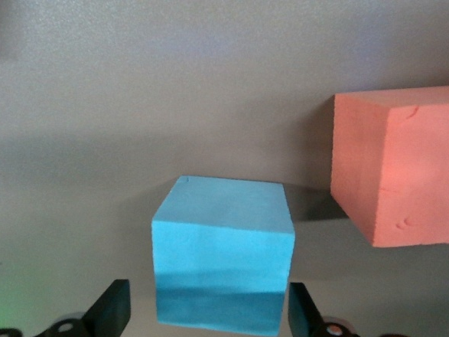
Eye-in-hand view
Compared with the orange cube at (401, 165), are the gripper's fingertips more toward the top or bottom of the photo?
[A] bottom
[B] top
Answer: [A]
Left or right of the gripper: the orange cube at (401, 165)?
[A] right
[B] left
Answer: [A]
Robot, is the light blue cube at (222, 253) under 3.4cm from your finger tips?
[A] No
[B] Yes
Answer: [A]
